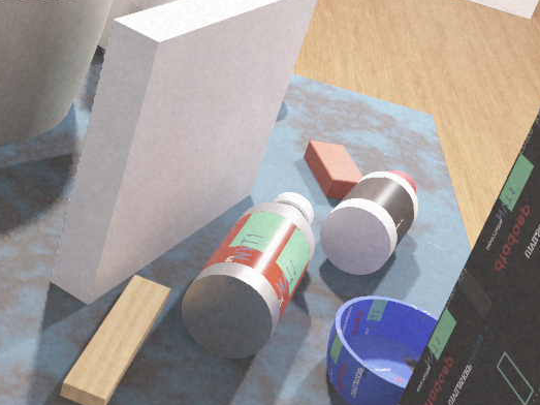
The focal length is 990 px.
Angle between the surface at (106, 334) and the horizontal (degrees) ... 0
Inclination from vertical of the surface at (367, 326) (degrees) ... 13
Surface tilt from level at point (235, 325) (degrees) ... 90
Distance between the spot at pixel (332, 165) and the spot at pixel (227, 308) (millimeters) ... 254
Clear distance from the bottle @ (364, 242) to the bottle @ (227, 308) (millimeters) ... 8
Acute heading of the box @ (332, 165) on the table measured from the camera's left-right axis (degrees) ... 74
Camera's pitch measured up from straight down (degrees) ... 62
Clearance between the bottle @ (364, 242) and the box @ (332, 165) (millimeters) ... 9
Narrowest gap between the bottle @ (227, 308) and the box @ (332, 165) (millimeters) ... 92
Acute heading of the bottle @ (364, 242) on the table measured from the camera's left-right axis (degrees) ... 66
